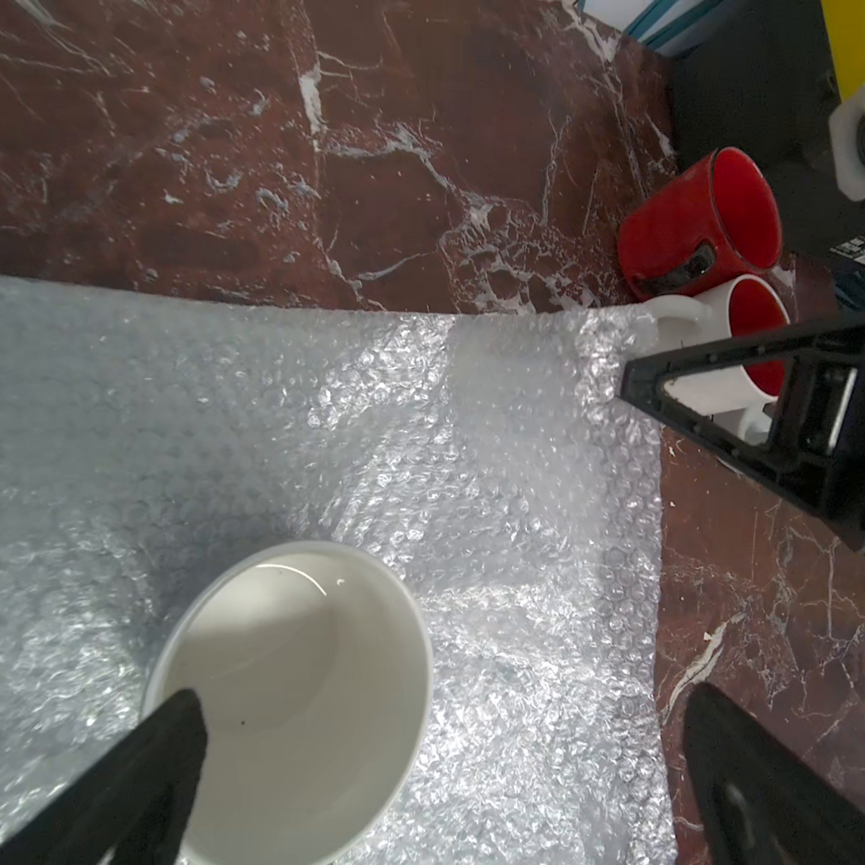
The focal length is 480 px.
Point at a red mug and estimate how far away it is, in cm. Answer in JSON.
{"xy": [701, 236], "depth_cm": 32.9}
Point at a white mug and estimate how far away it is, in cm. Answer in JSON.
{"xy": [298, 646], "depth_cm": 22.2}
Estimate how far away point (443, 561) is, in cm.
26.3
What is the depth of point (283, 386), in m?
0.238
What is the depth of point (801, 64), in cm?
35.6
